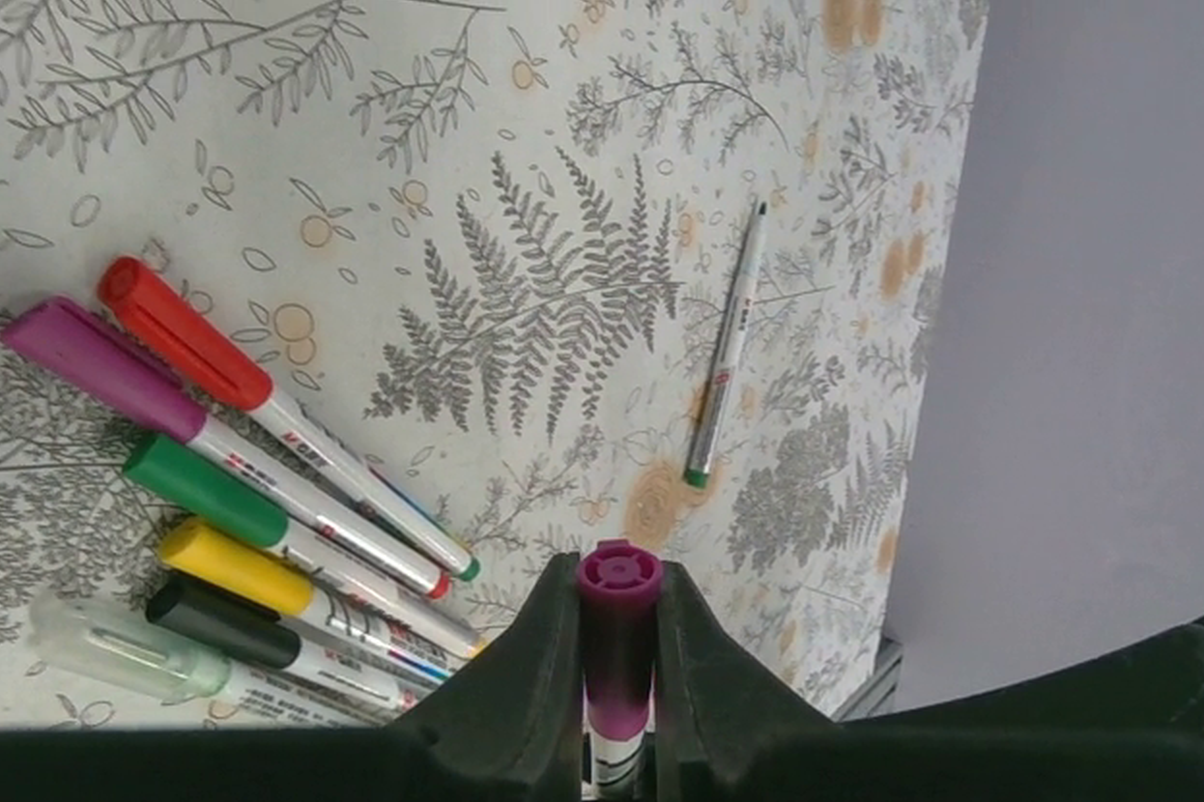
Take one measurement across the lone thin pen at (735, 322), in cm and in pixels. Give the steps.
Real size ≈ 13.7 cm
Edges: (693, 486), (766, 204)
Size in pixels = √((766 − 693)² + (486 − 204)²) = 291 px
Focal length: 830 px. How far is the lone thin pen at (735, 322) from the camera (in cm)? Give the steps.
Distance from the camera = focal length × real size / size in pixels = 830 × 13.7 / 291 = 39.1 cm
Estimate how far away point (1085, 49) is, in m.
0.604
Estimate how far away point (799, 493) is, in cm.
50.6
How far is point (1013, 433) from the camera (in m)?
0.680
